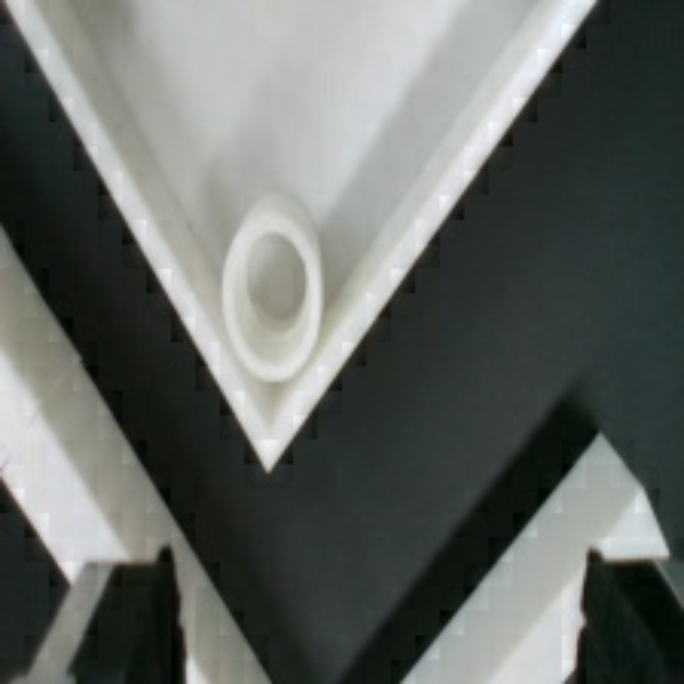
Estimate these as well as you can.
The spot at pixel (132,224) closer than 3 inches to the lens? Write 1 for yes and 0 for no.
0
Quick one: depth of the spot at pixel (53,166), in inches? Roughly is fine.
7 inches
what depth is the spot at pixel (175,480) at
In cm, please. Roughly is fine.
20 centimetres
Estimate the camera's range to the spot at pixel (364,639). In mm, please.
212 millimetres
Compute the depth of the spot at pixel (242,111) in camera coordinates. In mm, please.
174 millimetres
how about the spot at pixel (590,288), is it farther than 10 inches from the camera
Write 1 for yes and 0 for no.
0
